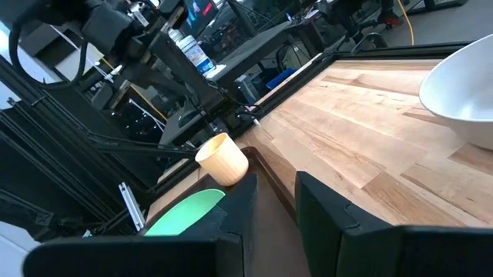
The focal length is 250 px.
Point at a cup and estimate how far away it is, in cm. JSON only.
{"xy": [221, 158], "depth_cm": 50.4}
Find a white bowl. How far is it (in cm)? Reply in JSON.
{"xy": [456, 89], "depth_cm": 31.1}
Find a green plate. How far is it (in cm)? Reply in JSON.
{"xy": [189, 211], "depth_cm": 51.6}
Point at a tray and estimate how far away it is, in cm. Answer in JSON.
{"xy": [276, 249], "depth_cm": 33.1}
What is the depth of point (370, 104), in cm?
46.3
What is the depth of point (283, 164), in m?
0.487
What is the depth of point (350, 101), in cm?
51.6
